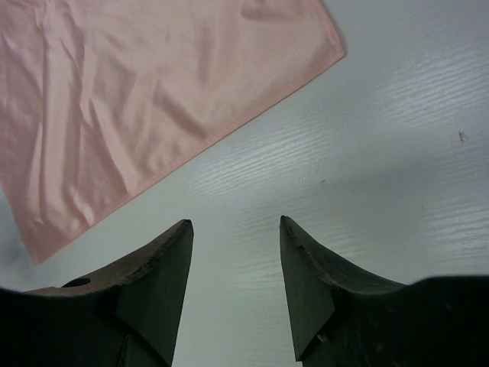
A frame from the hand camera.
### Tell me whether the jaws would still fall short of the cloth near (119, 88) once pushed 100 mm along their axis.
Yes.

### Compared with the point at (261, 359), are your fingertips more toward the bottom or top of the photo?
Top.

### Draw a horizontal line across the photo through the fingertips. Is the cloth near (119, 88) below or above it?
Above.

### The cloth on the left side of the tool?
Yes.

